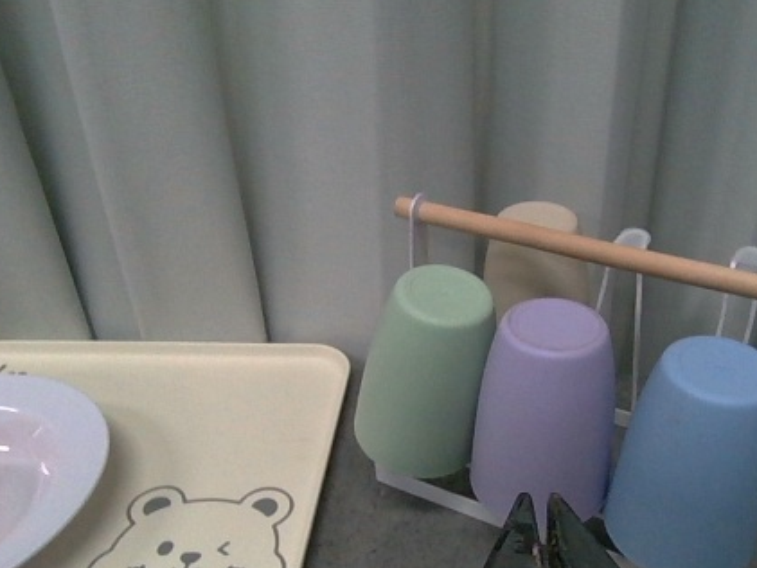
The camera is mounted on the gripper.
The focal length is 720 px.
| closer one (the green cup, the plate at (27,437)) | The green cup. |
| the green cup length | 12.1 centimetres. |
| the plate at (27,437) to the green cup at (416,410) dist | 30.9 centimetres. |
